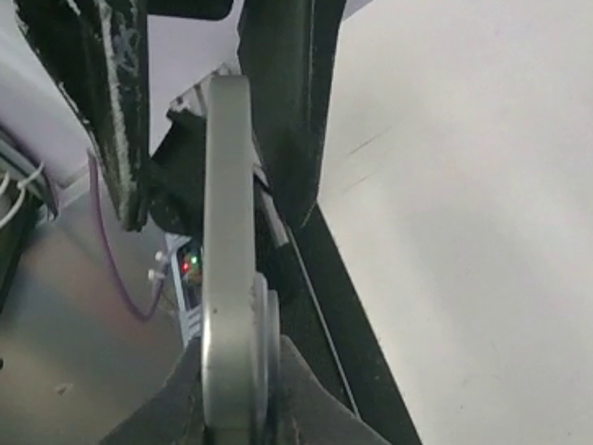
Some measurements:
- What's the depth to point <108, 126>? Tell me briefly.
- Point <108, 126> has a depth from the camera of 5.4 in.
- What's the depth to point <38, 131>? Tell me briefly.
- Point <38, 131> has a depth from the camera of 32.6 in.
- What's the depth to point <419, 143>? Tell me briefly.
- Point <419, 143> has a depth from the camera of 22.9 in.
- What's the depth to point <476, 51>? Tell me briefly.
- Point <476, 51> has a depth from the camera of 24.3 in.
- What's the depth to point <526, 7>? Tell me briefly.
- Point <526, 7> has a depth from the camera of 24.3 in.
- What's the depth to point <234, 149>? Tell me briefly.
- Point <234, 149> has a depth from the camera of 4.4 in.
